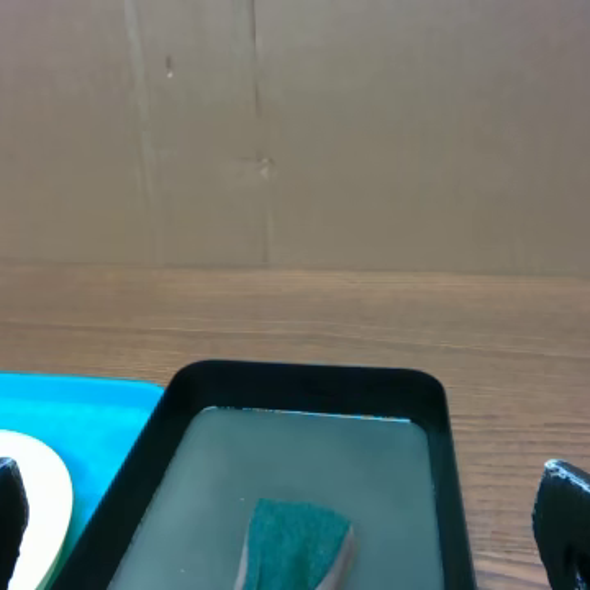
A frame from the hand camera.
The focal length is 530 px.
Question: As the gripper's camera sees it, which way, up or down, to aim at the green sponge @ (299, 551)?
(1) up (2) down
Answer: 2

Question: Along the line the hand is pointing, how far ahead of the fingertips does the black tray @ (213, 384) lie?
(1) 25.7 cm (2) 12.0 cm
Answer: 1

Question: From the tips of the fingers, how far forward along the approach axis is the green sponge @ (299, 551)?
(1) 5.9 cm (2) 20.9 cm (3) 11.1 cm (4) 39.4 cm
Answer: 3

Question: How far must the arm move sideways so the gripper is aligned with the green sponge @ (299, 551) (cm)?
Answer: 1.0 cm right

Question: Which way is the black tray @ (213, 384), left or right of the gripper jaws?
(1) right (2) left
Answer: 2

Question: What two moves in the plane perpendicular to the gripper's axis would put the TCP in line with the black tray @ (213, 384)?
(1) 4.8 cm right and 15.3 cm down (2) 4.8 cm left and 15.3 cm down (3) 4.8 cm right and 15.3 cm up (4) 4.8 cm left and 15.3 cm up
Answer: 2

